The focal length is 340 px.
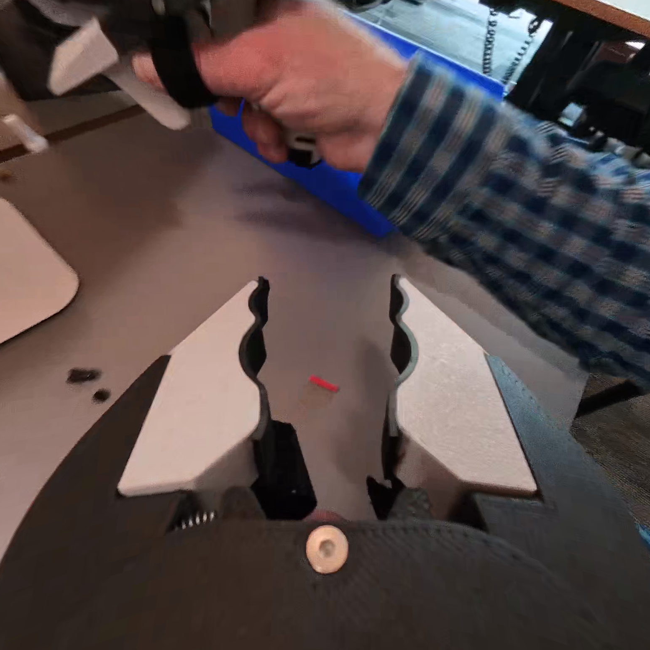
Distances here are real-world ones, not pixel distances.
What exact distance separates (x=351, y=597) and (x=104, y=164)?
1.496 ft

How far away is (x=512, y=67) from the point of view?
6.664 ft

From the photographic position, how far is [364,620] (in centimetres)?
4.4

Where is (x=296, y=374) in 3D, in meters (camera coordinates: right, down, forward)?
(-0.022, 0.039, 0.271)

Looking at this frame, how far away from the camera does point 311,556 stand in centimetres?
5.1

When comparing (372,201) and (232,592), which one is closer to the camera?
(232,592)

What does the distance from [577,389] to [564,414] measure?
0.104 ft

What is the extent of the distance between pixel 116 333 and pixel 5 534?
135 millimetres

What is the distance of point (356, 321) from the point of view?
0.304m

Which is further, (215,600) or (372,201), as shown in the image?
(372,201)

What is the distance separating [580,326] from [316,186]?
281 mm

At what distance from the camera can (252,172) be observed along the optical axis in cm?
39.1

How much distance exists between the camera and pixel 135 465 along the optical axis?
66mm

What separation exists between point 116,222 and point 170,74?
7.67 inches

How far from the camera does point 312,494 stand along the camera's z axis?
21.9 cm

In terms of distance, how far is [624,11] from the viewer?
3.042 ft

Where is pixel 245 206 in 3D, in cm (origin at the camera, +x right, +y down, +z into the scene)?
(-8.6, -12.9, 36.1)

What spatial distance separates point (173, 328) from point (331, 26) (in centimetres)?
23.0

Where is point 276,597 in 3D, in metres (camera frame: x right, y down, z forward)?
(-0.006, 0.036, 0.046)

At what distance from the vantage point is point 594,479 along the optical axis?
0.062 meters
